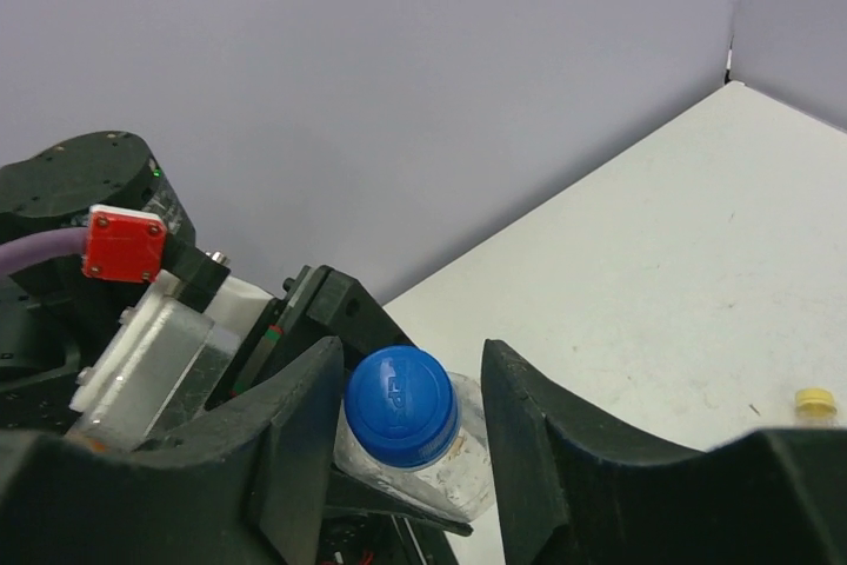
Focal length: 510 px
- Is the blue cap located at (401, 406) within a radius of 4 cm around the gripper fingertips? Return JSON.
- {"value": true}
